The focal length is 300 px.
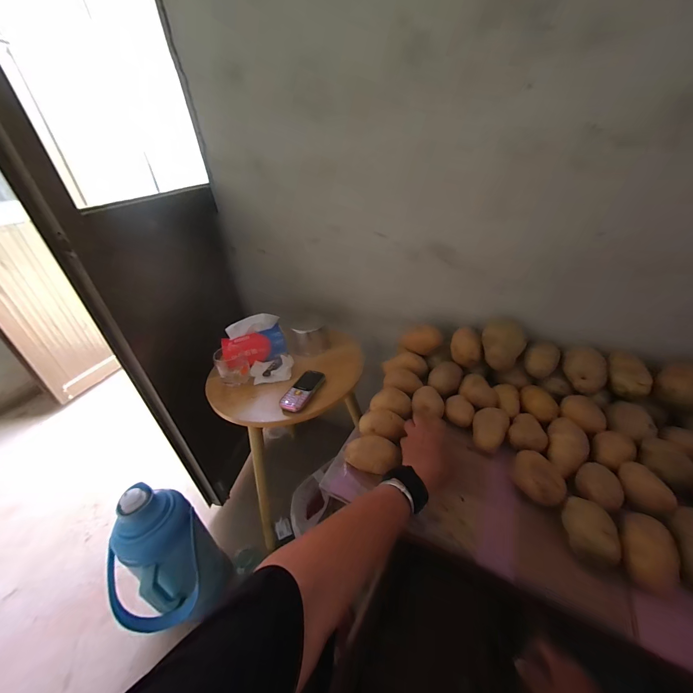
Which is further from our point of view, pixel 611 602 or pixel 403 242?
pixel 403 242

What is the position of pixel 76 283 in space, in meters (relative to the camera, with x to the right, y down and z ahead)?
(-0.502, -0.117, 0.563)

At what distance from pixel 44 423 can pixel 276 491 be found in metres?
1.250

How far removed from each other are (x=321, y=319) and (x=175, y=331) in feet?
1.367

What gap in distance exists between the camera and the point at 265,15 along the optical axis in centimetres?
61.3

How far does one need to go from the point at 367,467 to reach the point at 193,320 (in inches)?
27.45

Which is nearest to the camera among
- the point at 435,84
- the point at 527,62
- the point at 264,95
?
the point at 527,62

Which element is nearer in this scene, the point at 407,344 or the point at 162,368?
the point at 407,344

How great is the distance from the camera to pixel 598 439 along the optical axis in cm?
49.0

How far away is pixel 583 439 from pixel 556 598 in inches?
9.05

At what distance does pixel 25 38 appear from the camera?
1192 mm

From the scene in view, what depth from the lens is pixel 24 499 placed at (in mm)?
1118

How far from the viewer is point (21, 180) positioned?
1.552 ft

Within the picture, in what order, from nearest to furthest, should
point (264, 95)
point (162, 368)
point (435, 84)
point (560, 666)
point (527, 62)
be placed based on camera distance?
point (560, 666), point (527, 62), point (435, 84), point (264, 95), point (162, 368)

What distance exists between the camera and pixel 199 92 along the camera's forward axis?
2.453 ft

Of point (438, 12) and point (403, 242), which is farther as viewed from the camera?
point (403, 242)

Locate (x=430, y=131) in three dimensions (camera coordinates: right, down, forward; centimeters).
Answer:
(16.2, -41.3, 58.2)

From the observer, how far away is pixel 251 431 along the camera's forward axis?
71.8 centimetres

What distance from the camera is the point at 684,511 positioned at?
1.248 ft

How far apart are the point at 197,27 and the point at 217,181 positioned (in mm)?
311

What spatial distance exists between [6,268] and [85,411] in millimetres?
692

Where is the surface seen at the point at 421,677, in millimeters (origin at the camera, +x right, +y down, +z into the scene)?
(149, 662, 605)

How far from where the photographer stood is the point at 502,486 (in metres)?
0.478
